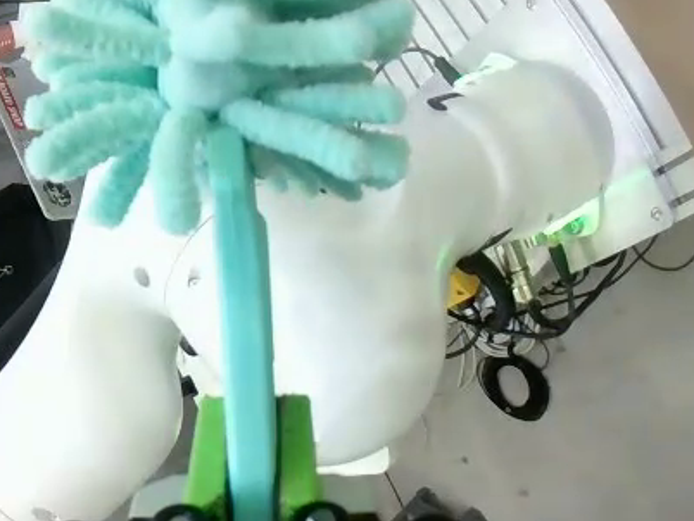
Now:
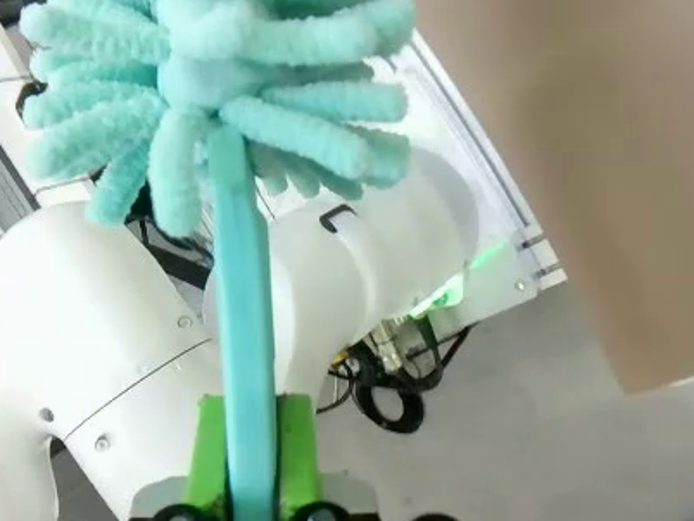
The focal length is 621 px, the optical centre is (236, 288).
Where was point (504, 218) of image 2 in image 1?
[640, 140]
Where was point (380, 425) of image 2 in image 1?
[501, 409]
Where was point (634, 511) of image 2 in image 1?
out of view
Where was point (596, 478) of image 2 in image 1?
out of view
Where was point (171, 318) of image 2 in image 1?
hidden
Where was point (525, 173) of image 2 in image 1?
[657, 58]
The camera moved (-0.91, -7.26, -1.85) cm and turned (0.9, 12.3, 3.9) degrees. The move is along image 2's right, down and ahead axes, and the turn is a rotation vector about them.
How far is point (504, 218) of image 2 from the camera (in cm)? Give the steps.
Same point in image 1: (640, 140)
Lens distortion: too large to triangulate
Depth by eye ≈ 51.0 cm
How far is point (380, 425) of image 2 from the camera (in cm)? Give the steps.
Same point in image 1: (501, 409)
Lens distortion: too large to triangulate
Depth by eye ≈ 174.7 cm
